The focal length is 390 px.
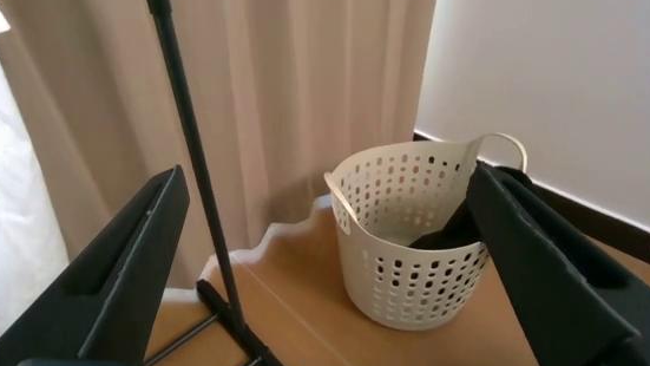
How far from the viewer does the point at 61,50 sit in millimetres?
593

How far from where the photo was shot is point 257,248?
1.116 metres

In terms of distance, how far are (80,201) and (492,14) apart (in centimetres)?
113.3

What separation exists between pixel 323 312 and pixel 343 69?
623 mm

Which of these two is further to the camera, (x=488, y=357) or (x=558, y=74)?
(x=558, y=74)

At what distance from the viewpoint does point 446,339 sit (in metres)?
0.894

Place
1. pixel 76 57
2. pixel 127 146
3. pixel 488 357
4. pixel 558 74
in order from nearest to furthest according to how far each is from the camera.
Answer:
pixel 76 57 < pixel 127 146 < pixel 488 357 < pixel 558 74

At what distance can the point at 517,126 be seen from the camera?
1188mm

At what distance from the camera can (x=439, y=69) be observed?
1290 millimetres

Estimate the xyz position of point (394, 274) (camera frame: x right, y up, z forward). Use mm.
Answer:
(133, -177, 755)

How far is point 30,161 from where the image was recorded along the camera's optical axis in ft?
1.689

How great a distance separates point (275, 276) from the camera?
103.9cm

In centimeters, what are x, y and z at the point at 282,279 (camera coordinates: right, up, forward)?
(-11.7, -25.8, 103.1)

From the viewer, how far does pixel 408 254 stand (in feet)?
2.301

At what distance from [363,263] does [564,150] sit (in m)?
0.727

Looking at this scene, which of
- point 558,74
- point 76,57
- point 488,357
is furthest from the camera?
point 558,74

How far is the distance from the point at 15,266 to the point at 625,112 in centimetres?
130.7

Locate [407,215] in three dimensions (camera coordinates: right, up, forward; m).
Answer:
(0.226, -0.090, 1.092)

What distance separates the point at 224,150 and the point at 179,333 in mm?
453

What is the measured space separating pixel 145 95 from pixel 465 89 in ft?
3.153

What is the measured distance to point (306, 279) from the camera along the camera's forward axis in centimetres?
103.2

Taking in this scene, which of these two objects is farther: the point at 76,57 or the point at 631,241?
the point at 631,241

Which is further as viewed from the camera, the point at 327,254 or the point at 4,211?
the point at 327,254
